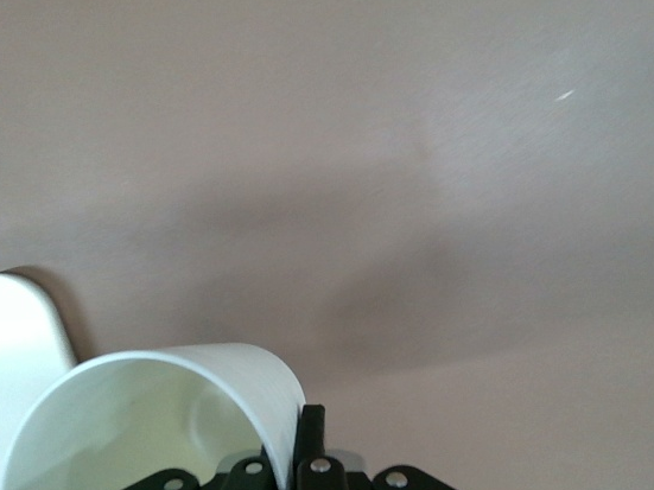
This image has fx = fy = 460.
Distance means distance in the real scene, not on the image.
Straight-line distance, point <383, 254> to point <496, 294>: 6.6 centimetres.
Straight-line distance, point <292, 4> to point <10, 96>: 16.9 centimetres.
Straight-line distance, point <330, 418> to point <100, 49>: 24.7 centimetres.
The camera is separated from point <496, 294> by 25.1 centimetres.
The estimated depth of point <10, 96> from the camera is 26.3 centimetres.
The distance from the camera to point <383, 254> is 25.5 centimetres.
